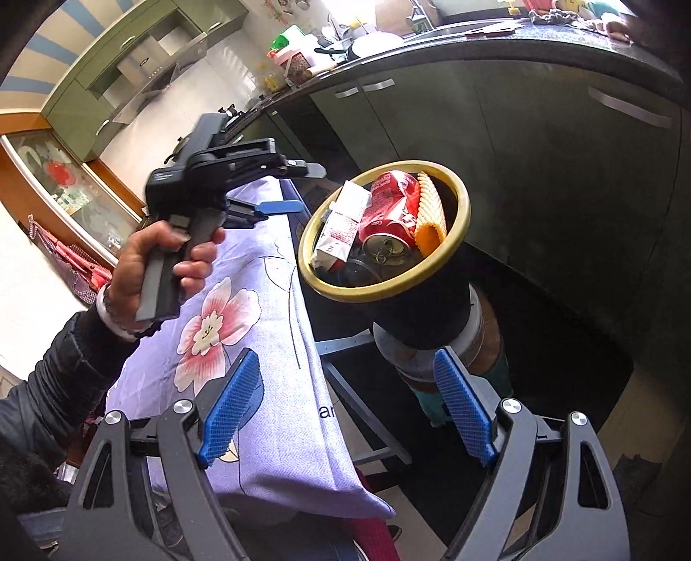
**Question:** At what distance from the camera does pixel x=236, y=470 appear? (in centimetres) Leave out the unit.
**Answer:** 16.2

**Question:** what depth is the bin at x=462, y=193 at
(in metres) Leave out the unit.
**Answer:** 0.264

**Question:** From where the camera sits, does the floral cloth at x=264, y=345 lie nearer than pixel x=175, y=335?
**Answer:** yes

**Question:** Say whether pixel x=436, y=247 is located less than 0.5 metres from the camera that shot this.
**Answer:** yes

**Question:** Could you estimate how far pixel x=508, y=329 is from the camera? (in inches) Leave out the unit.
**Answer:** 28.8

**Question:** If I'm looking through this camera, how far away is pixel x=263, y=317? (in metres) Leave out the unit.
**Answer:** 0.257

